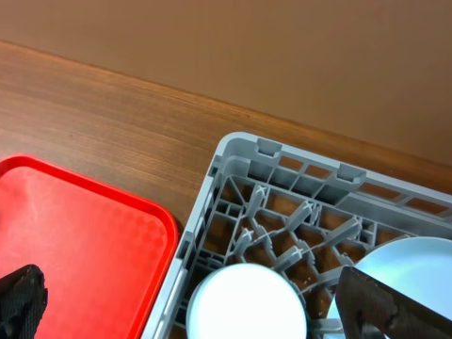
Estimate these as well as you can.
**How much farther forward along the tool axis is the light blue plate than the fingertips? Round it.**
0.14 m

